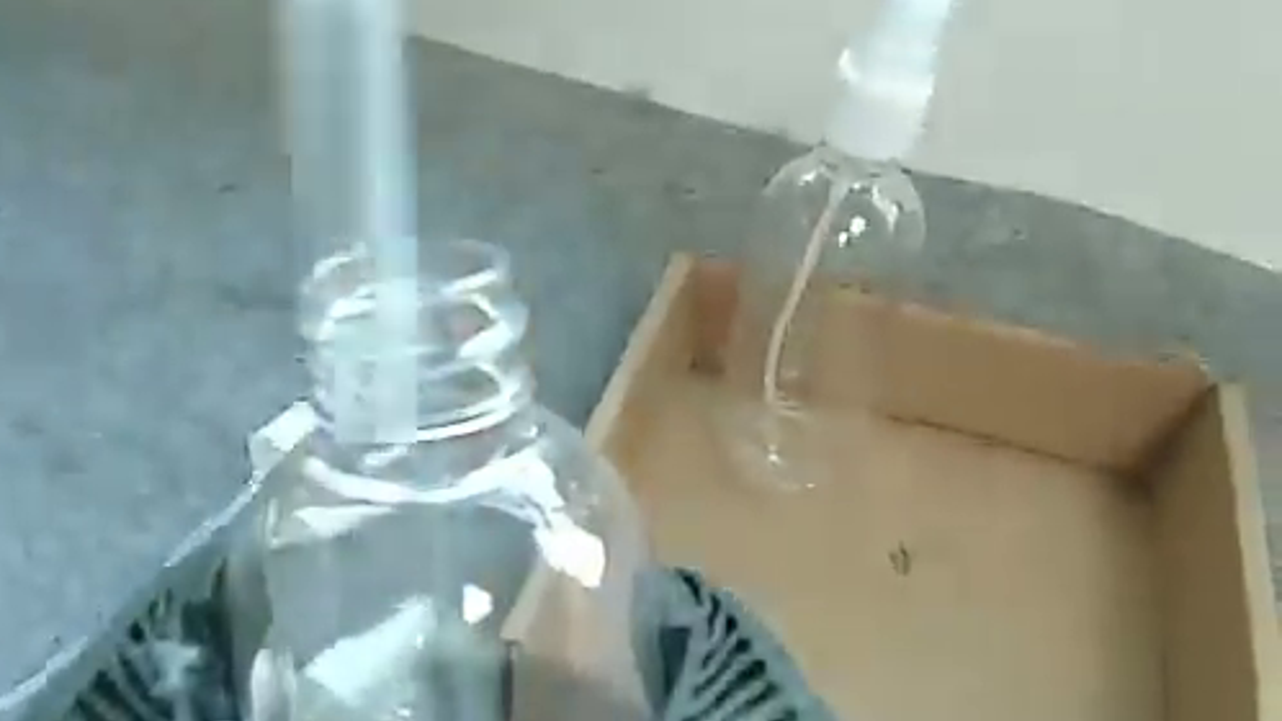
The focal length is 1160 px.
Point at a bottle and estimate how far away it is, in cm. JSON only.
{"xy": [837, 220], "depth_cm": 28.3}
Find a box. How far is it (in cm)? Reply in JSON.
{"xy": [1020, 598], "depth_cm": 30.3}
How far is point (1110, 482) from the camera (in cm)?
33.3
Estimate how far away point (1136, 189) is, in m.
0.43
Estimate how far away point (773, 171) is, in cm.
46.9
